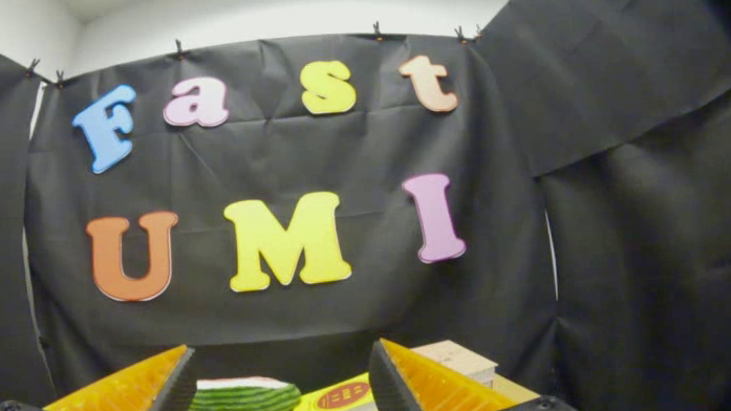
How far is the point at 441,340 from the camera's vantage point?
0.97 meters

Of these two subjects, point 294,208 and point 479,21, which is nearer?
point 294,208

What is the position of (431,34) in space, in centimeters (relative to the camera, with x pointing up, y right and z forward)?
(83.4, 33.5, 126.6)

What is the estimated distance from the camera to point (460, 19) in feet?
4.39

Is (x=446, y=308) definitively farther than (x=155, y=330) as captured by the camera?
Yes

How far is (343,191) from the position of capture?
3.370 ft

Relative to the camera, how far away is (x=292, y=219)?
0.97m

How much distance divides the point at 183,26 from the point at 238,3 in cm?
28.9

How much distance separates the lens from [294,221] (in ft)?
3.19

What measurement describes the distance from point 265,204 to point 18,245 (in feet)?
2.82

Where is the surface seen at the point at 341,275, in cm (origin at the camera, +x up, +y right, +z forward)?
(-22.8, -6.4, 95.3)

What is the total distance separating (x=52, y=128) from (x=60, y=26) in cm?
86.4

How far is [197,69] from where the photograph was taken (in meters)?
1.04

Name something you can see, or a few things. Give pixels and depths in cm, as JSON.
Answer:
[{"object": "light cardboard box", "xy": [464, 358], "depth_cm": 70.9}]

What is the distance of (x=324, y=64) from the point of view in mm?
1120

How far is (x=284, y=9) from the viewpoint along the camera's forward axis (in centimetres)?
121.7

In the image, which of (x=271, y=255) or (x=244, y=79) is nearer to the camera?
(x=271, y=255)

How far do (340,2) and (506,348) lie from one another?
1.71 metres
